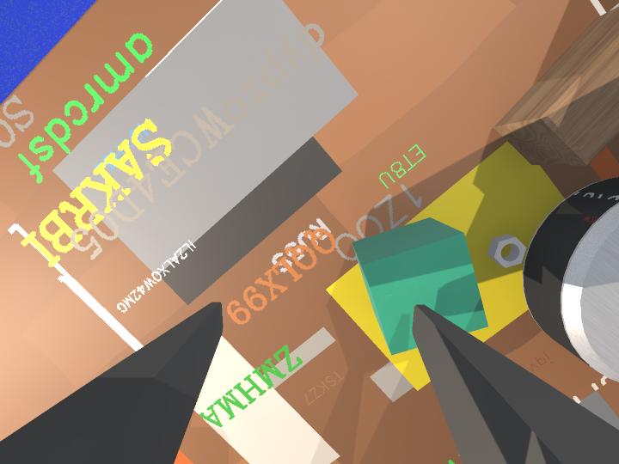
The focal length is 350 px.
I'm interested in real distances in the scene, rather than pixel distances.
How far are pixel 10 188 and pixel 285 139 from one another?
129 millimetres

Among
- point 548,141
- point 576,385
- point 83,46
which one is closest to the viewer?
point 548,141

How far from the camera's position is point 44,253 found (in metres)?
0.169

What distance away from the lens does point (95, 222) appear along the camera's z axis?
0.545ft

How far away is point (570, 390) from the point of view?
7.06 inches

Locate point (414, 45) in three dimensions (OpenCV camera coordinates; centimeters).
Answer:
(4.5, -7.9, 15.0)

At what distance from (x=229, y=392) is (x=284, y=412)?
0.030m

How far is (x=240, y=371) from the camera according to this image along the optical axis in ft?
0.590

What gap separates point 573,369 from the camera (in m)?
0.177

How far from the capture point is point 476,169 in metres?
0.159

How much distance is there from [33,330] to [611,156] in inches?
11.23

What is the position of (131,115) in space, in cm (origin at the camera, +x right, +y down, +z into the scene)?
(-7.9, -5.2, 15.7)

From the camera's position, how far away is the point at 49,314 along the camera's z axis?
17.5 centimetres

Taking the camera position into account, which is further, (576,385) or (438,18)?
(576,385)

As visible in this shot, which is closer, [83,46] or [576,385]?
[83,46]

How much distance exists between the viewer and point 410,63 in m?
0.151

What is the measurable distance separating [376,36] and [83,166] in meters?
0.142
